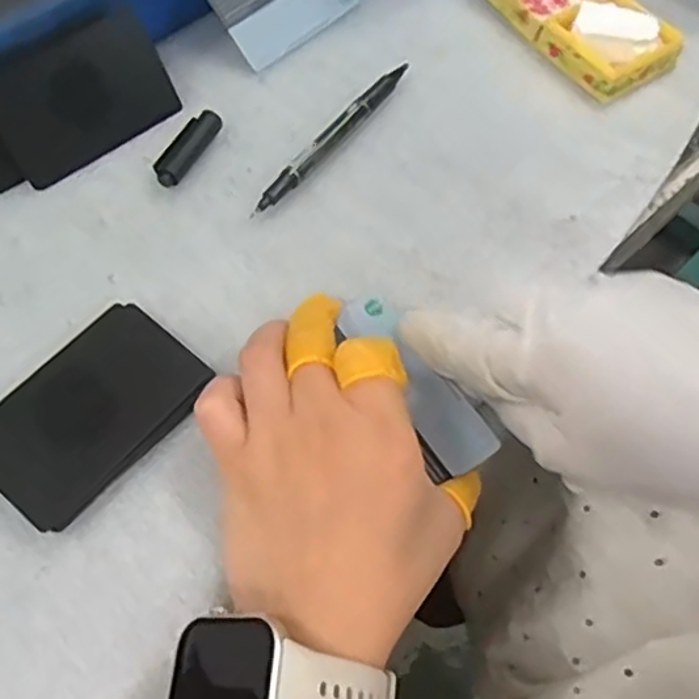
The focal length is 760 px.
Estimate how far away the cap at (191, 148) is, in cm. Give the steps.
Opposite edges: (215, 113), (159, 182)
Actual size: about 4.3 cm
Apparent size = sqrt((215 - 159)^2 + (182 - 113)^2) = 89 px
Depth = focal length * actual size / apparent size = 760 * 4.3 / 89 = 36.7 cm
